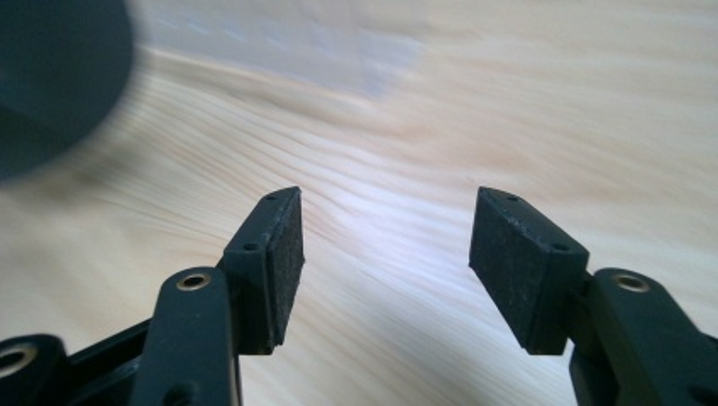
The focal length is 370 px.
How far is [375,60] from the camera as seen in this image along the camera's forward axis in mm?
237

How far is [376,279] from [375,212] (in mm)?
33

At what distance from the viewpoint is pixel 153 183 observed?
0.206 metres

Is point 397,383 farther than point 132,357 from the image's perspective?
Yes

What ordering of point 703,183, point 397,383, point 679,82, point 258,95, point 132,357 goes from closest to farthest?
point 132,357 → point 397,383 → point 703,183 → point 679,82 → point 258,95

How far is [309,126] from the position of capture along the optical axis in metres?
0.212

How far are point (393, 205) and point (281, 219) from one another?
8.9 centimetres

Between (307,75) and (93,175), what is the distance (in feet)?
0.468

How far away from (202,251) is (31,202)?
12.7 cm

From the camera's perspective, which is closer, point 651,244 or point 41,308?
point 651,244

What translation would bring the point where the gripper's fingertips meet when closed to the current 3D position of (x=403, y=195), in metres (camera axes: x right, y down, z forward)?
(0.012, -0.010, 0.060)

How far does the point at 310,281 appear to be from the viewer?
0.506 feet

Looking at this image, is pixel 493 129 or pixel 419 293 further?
pixel 493 129

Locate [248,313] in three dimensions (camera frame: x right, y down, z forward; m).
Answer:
(-0.022, 0.023, 0.075)

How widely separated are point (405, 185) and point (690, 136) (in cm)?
13.1

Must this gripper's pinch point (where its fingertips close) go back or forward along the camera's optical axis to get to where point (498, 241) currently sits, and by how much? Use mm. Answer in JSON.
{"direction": "back", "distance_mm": 21}

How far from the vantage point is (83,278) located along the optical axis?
0.175 meters

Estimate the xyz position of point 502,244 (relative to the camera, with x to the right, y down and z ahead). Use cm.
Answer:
(3.5, 1.0, 9.0)

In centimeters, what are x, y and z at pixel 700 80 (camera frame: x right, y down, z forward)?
(17.2, -6.2, 18.4)

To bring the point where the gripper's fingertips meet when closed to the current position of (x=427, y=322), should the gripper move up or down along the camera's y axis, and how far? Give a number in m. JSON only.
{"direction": "down", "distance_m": 0.038}

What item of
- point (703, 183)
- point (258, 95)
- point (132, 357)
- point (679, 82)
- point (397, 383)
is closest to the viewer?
point (132, 357)

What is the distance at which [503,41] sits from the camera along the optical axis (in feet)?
0.749

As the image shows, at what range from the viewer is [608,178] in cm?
16.0

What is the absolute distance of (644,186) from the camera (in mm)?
155

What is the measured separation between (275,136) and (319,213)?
65 mm

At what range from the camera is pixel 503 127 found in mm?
187

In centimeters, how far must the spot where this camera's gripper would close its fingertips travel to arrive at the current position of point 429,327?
4.9
